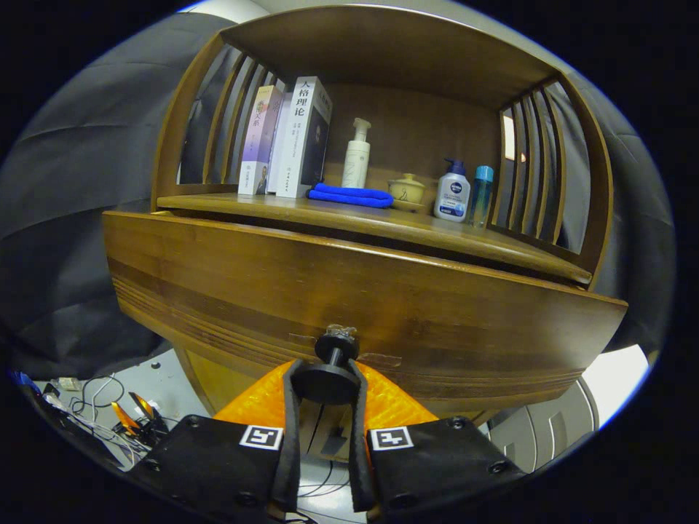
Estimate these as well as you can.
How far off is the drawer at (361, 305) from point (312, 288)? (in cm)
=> 3.1 centimeters.
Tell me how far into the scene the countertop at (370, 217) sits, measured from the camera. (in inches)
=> 8.3 inches.
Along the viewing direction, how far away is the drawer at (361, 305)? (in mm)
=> 139 millimeters.
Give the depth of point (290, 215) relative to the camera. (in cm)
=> 20.1 centimeters.
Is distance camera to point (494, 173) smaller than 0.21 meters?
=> No.
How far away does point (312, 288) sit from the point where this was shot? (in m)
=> 0.141 meters.
